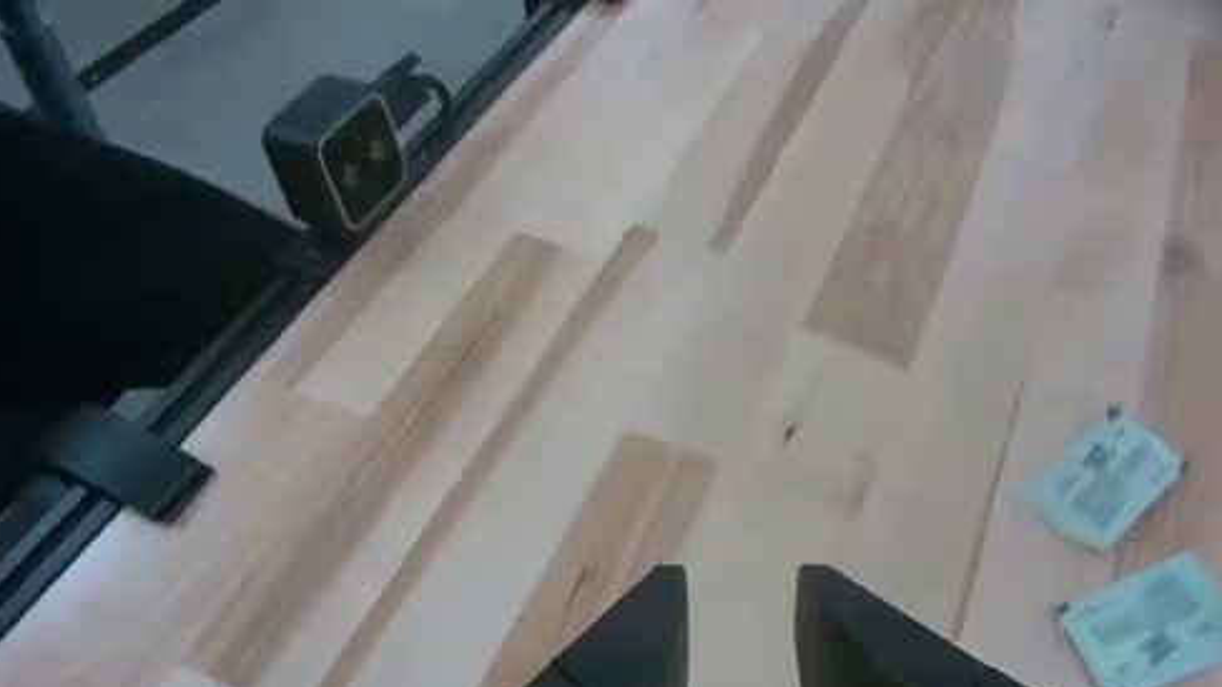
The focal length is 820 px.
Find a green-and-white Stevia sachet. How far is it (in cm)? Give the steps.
Pixel: (1155, 628)
Edges: (1133, 574), (1179, 677)
Apparent span = √((1179 - 1133)² + (677 - 574)²) = 113 px
True span ≈ 3.5 cm
Distance from the camera = focal length · true span / apparent span = 820 · 3.5 / 113 = 25.4 cm
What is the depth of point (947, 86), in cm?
43.0
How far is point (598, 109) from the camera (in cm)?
40.6
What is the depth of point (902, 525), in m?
0.287
